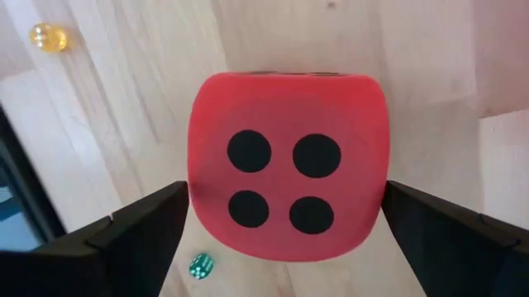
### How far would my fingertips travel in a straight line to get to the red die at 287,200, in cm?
It measures 1.0 cm.

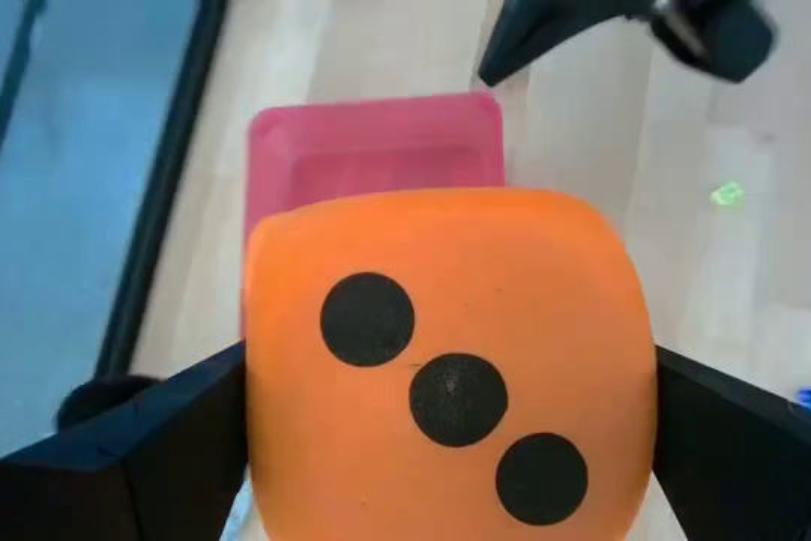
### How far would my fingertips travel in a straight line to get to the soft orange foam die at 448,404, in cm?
It measures 2.4 cm.

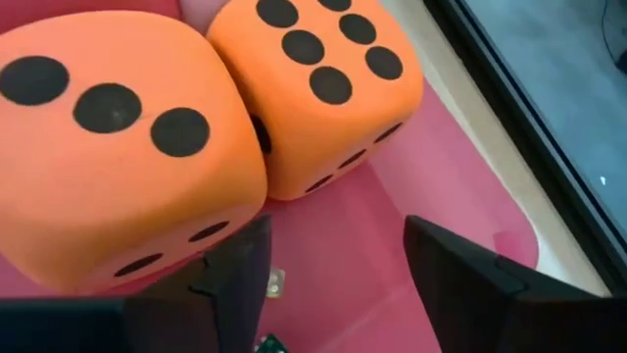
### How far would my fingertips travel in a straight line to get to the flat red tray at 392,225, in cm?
It measures 9.3 cm.

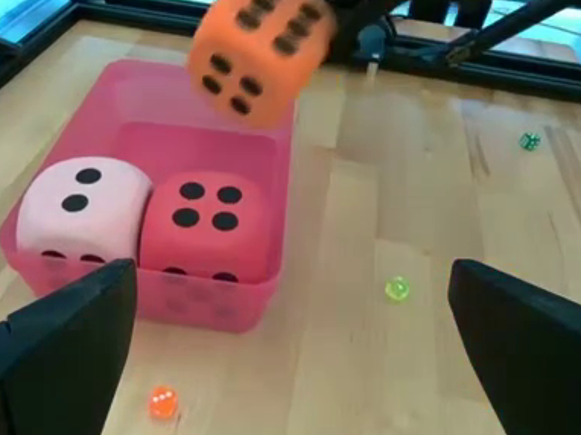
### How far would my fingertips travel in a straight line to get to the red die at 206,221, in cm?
It measures 20.9 cm.

